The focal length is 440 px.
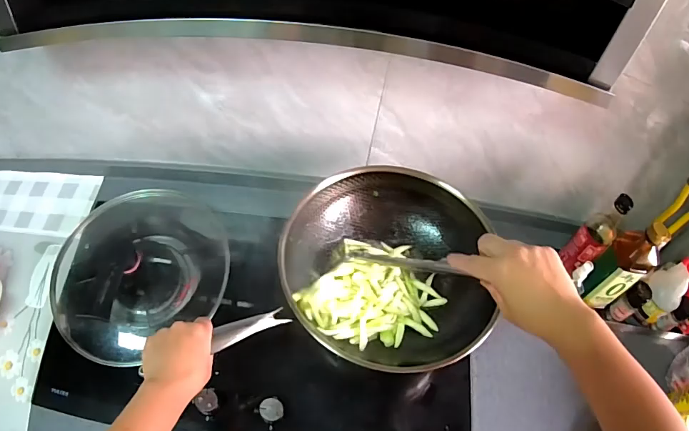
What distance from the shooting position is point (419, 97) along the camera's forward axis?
2.252 feet

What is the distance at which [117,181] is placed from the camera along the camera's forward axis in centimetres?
85.9

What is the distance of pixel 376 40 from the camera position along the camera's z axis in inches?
30.96

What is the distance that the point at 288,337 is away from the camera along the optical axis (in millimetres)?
654

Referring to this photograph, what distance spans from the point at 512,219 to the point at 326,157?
38.7 centimetres

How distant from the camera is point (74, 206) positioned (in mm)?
807

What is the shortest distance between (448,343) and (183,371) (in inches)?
14.84

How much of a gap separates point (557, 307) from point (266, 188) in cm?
61.1

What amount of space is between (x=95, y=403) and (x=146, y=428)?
322mm

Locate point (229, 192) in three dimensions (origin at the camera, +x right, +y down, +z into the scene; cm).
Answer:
(-22.0, -4.7, 82.6)

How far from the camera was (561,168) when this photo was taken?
29.82 inches

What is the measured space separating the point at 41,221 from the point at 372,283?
704 mm

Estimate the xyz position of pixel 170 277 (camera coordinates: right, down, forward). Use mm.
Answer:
(-289, 96, 686)

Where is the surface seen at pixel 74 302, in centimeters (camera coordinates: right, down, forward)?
(-45.2, 13.1, 62.6)

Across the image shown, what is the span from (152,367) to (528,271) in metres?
0.40

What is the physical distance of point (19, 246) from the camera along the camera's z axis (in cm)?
71.8

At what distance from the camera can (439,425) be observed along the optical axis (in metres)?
0.62

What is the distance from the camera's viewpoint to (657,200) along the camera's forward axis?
78.6cm
